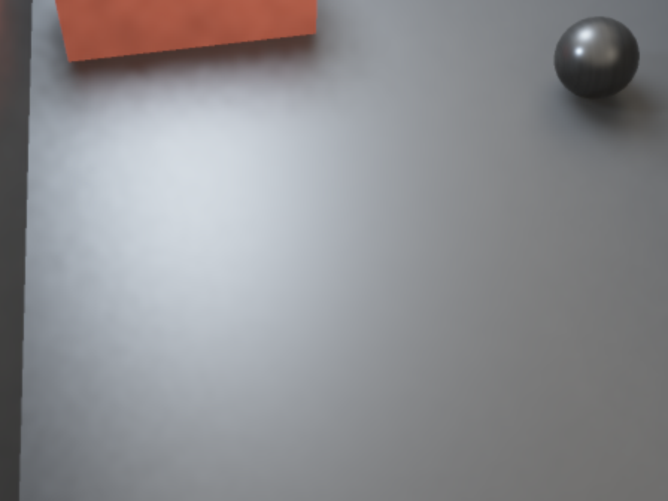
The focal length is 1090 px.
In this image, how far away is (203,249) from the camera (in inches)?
19.14

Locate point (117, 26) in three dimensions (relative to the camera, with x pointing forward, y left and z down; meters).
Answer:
(0.541, 0.108, -0.112)

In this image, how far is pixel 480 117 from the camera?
539mm

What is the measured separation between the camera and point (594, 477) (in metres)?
0.427

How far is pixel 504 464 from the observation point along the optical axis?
0.429 meters

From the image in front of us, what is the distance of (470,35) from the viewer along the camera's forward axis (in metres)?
0.574

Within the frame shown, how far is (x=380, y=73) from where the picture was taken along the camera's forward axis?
1.821 feet

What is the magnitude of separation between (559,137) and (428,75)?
2.89 inches

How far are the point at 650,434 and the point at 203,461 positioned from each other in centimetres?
17.6

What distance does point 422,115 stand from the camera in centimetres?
53.8

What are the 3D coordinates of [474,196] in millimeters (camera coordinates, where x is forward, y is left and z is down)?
(509, -65, -25)

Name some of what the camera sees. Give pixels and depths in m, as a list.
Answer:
- ball [597,57]: 0.518 m

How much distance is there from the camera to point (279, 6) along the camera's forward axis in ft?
1.808
